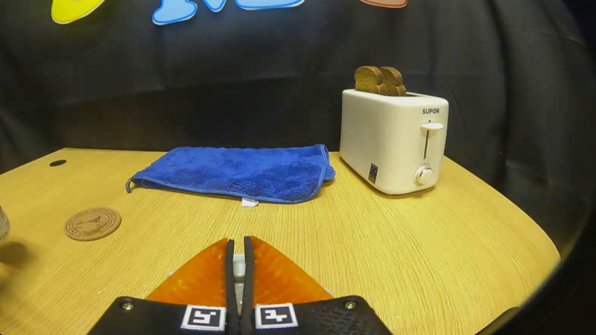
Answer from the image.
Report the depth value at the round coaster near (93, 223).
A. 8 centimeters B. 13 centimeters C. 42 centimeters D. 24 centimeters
D. 24 centimeters

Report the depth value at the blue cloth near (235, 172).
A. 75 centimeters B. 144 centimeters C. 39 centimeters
C. 39 centimeters

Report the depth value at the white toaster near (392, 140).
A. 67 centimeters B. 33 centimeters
B. 33 centimeters

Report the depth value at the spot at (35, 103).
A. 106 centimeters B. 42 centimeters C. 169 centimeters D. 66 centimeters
B. 42 centimeters

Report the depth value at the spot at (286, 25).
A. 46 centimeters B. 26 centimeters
A. 46 centimeters

